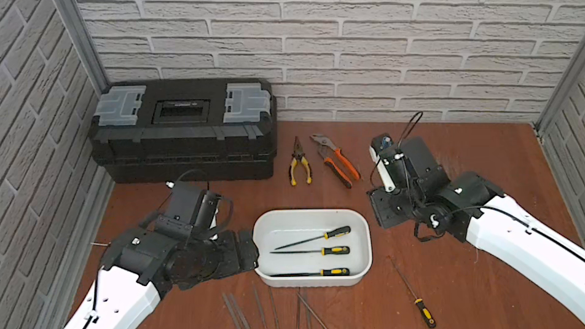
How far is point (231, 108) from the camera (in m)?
1.011
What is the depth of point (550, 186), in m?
1.110
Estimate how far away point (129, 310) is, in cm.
47.0
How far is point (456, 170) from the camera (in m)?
1.137
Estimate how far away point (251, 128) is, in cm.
97.9
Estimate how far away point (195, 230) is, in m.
0.593
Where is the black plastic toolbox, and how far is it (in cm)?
(224, 128), 97.9 cm
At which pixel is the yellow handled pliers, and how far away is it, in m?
(297, 155), 1.144 m
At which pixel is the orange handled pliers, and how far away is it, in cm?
(334, 158), 114.5 cm
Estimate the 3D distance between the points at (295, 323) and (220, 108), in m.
0.493
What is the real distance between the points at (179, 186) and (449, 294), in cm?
62.0
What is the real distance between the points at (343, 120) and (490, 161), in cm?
40.4
